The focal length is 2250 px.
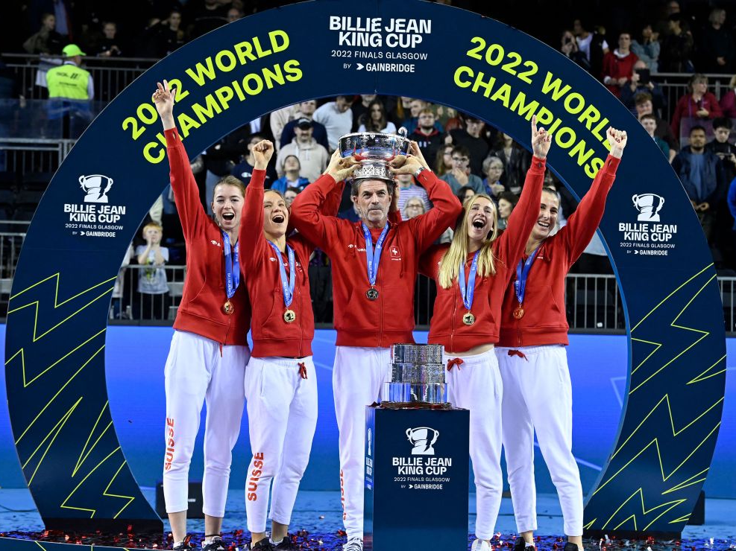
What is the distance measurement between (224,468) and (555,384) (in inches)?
72.9

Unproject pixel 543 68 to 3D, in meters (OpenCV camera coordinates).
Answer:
(1.06, -1.25, 13.60)

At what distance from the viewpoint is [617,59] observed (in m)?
23.2

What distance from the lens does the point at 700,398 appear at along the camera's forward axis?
44.9ft

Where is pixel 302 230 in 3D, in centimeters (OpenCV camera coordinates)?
(-37, -25, 1260)

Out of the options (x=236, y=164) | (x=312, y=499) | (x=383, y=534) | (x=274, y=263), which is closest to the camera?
(x=383, y=534)

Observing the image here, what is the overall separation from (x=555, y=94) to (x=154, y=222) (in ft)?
22.1

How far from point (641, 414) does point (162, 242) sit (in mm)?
7783

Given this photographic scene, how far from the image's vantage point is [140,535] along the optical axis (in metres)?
13.1

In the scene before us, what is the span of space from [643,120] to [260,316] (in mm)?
8960

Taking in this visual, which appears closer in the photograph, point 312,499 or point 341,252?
point 341,252

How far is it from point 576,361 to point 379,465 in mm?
7984

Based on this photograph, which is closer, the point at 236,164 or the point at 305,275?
the point at 305,275

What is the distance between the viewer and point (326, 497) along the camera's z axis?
57.1 feet

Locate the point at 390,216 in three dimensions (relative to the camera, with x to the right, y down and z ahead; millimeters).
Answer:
(129, -342, 12984)

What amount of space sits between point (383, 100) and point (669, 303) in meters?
7.91

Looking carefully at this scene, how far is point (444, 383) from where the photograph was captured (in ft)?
35.9

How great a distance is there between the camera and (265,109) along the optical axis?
13465 millimetres

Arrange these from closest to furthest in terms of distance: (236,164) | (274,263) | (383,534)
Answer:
(383,534), (274,263), (236,164)

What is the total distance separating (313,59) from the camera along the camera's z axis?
13416mm

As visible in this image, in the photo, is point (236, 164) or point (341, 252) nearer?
point (341, 252)

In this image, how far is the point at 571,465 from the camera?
39.9 feet

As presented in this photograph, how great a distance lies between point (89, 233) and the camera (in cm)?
1344
